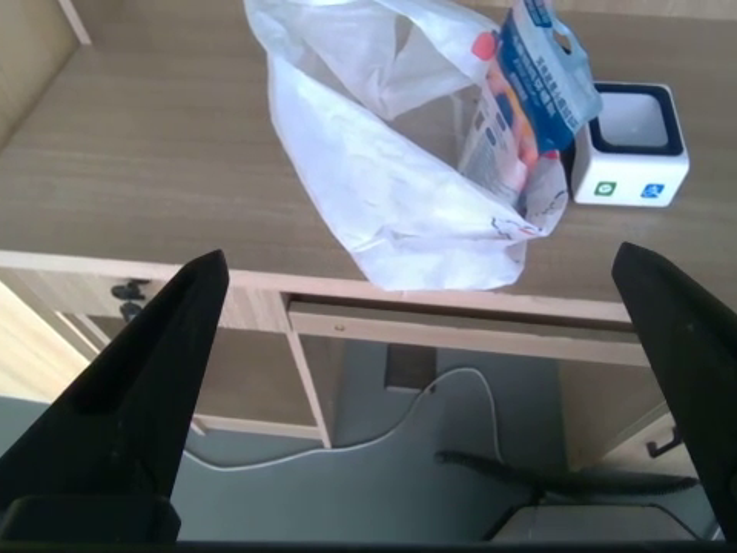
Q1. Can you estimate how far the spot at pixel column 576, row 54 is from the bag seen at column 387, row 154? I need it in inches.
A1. 6.1 inches

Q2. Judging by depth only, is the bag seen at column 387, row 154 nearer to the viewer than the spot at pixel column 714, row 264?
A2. yes

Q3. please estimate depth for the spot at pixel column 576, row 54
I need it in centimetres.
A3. 35.9 centimetres

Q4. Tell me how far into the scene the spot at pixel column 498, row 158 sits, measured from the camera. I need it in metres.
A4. 0.417 metres

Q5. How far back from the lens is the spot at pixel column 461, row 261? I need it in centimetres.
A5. 39.9 centimetres

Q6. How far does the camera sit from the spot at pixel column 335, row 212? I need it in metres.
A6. 0.373 metres

